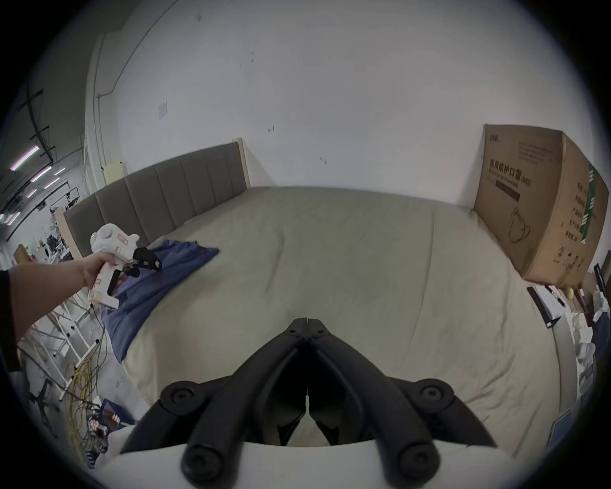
**how far the surface at [264, 195] from the surface at [334, 94]
In cm, please. Digits only.**
71.3

**How far does the camera sit from the surface at [327, 325]? In cm, please. Digits only.**
30.8

**delta depth the surface at [210, 358] vs the surface at [412, 379]? In cm, please. Digits only.**
5.9

